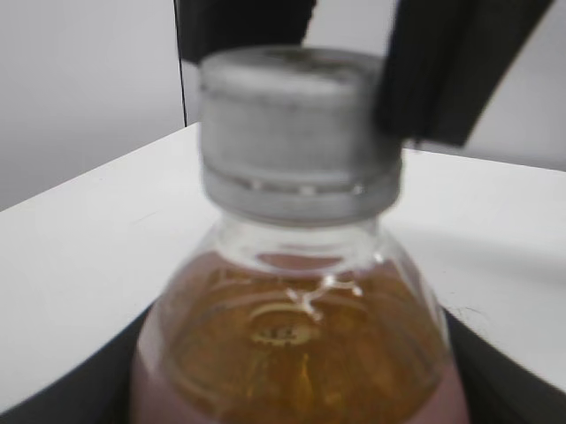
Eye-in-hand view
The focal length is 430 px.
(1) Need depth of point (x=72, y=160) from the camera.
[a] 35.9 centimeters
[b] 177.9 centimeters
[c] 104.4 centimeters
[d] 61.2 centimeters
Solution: [d]
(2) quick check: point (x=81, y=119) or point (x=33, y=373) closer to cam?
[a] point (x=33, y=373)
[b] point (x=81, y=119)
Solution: [a]
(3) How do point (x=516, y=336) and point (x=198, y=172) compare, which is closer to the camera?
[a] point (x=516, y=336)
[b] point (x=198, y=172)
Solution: [a]
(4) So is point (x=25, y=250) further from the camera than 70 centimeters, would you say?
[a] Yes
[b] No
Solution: [b]
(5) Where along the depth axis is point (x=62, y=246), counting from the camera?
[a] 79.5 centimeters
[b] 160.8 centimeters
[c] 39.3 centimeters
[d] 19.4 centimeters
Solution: [c]
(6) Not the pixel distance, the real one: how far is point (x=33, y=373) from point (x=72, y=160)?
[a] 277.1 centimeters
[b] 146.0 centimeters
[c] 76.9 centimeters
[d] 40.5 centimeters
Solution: [d]
